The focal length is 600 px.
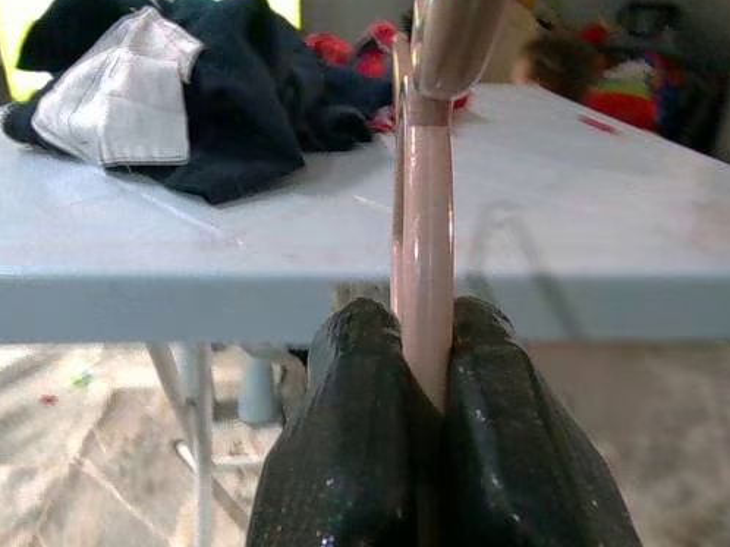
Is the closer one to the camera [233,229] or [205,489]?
[233,229]

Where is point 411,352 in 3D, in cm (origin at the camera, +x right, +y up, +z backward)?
(0.6, -1.0, -7.7)

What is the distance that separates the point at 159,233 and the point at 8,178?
0.539 ft

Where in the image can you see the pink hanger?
[425, 216]

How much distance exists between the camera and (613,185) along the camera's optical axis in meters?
0.464

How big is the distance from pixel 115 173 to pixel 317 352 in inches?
15.34

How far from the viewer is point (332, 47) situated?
67.7 cm

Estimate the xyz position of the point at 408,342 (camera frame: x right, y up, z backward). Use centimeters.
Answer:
(0.6, -0.9, -7.8)

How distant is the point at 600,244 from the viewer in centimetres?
34.5

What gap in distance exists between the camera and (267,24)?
0.477 meters

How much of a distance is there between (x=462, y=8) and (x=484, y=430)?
0.051 metres

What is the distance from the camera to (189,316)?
0.284 m

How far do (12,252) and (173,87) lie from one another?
152 mm

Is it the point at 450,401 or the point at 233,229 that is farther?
the point at 233,229

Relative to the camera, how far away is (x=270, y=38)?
0.473m

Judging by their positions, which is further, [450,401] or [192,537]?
[192,537]

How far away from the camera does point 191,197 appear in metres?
0.383

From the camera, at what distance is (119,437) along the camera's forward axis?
1.220 m
